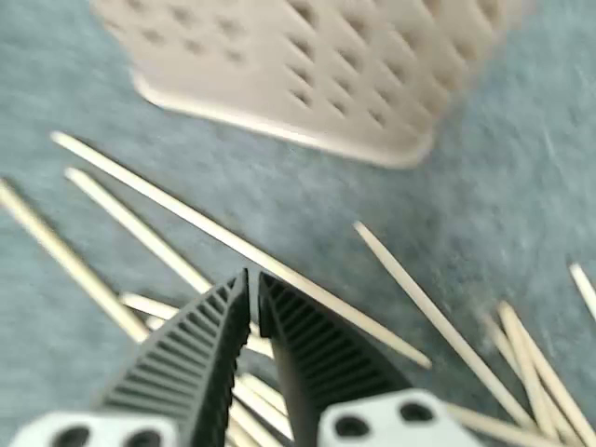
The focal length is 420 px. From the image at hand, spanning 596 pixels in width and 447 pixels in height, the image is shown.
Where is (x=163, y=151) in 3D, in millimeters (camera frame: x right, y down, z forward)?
(-62, -34, 197)

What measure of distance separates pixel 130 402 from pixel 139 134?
0.147 m

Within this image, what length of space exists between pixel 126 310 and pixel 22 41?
146mm

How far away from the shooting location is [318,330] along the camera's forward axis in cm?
10.2

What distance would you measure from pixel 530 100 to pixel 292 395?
185 mm

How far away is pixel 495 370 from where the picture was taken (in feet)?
0.573

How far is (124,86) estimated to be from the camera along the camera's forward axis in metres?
0.204

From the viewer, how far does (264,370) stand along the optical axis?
0.571 feet

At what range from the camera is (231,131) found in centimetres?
19.9

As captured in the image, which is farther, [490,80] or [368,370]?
[490,80]

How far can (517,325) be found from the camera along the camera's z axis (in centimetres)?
17.4

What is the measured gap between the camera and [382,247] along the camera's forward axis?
0.182 m

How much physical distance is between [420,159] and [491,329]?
3.16 inches

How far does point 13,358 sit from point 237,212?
0.112 metres

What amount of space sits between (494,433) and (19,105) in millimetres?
255

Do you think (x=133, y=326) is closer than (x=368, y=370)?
No

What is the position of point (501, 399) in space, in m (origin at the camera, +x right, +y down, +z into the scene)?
(0.083, 0.071, 0.171)

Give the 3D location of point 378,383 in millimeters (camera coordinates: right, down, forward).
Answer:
(16, 32, 85)

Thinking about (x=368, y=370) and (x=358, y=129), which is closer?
(x=368, y=370)

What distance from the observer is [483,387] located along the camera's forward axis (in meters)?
0.174

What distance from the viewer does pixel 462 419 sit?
0.167 m
